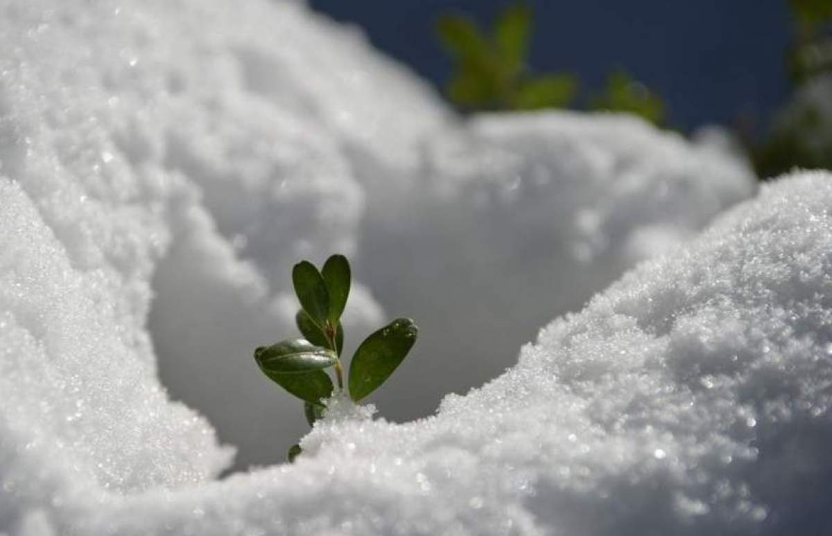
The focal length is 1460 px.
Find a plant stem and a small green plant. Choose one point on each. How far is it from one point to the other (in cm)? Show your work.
Plant stem: at (334, 347), depth ~ 35.4 cm
Small green plant: at (329, 343), depth ~ 35.5 cm
Offset in the image plane ~ 0.2 cm
Depth offset = 35.5 - 35.4 = 0.1 cm
Total distance = sqrt(offset in the image plane**2 + depth offset**2) = sqrt(0.2**2 + 0.1**2) = 0.2 cm
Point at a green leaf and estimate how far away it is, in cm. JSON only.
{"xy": [380, 356], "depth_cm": 34.9}
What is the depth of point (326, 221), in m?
0.444
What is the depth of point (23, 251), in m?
0.341
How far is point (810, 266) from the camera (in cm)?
34.4
